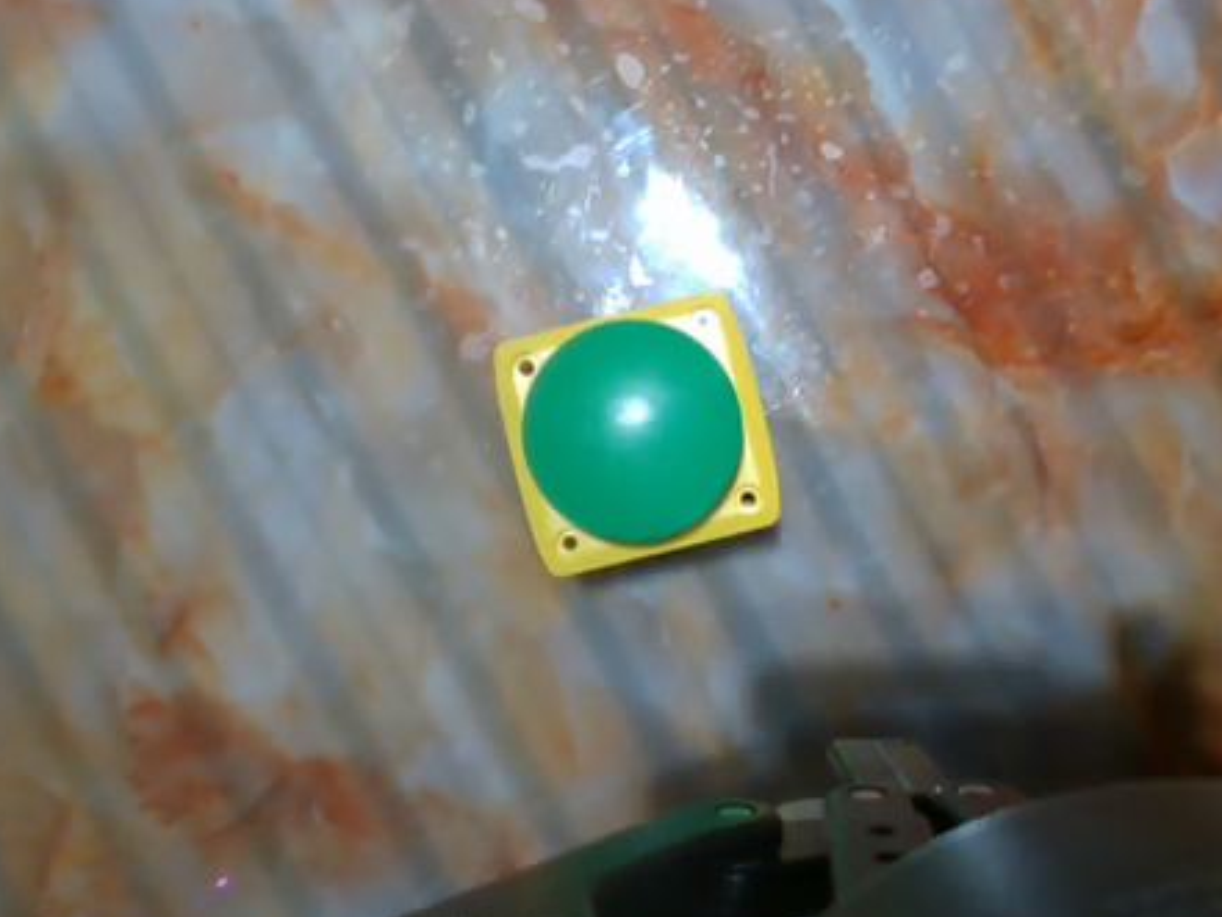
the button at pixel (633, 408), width Just about 5.9 cm.
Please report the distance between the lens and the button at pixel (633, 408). Maybe 33.4 cm.
